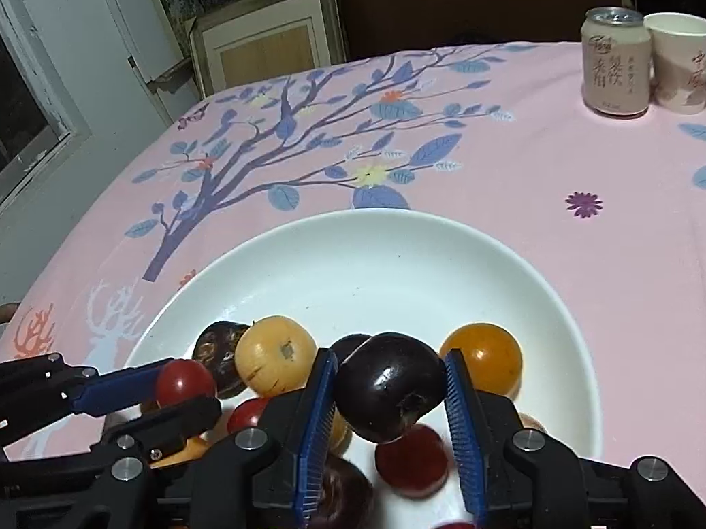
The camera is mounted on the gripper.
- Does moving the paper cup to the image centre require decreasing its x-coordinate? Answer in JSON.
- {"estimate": "yes"}
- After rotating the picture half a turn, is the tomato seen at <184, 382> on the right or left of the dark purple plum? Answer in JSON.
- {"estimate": "right"}
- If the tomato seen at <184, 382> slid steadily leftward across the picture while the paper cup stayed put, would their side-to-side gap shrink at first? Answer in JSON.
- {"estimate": "no"}
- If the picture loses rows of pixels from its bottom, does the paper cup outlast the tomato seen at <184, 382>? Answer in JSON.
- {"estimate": "yes"}
